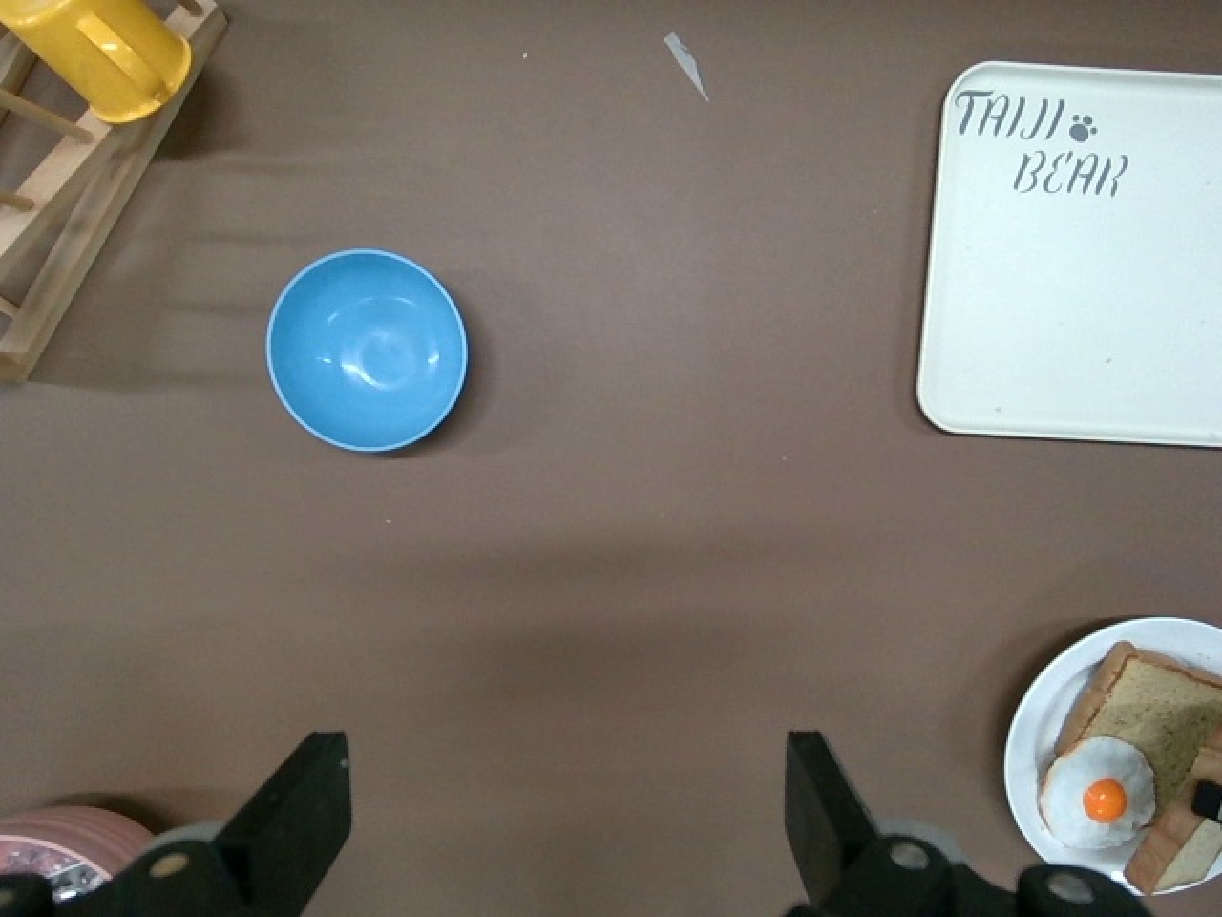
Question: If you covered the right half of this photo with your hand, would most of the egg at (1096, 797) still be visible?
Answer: no

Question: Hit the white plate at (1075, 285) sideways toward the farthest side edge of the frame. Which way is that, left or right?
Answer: left

